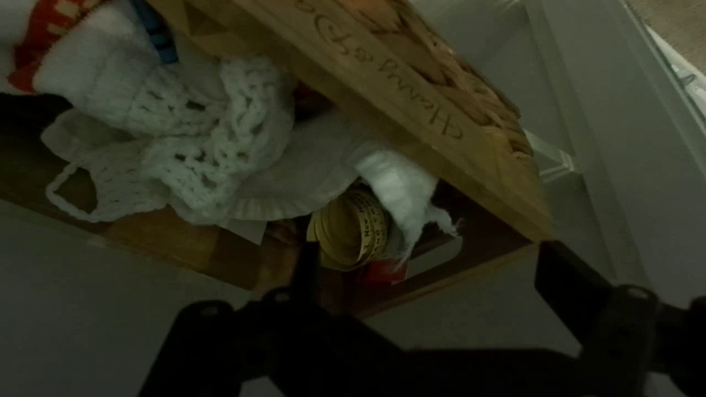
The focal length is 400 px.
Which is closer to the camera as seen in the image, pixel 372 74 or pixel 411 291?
pixel 372 74

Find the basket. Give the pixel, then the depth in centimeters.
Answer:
(386, 71), 17.3 centimeters

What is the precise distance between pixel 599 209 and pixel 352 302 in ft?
0.68

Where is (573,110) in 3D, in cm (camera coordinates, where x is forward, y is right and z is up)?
(36.0, 19.4, 8.1)

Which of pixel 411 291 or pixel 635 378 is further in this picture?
pixel 411 291

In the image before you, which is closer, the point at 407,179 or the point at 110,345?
the point at 407,179

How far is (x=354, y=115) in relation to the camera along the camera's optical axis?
159 millimetres

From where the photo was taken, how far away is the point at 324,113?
224mm

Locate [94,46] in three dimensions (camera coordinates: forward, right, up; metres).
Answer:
(0.168, -0.109, 0.064)

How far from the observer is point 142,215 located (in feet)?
0.86

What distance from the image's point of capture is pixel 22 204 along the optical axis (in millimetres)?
225

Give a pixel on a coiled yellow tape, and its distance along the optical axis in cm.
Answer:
(353, 231), 31.5 cm

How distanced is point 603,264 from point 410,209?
215 mm

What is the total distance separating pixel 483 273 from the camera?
10.20 inches

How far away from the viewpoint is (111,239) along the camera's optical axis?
25.0 cm

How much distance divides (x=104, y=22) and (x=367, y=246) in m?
0.21

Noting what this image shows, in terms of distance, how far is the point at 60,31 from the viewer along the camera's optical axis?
0.17 m

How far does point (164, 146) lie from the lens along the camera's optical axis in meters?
0.19

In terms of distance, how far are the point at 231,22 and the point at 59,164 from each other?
179 mm
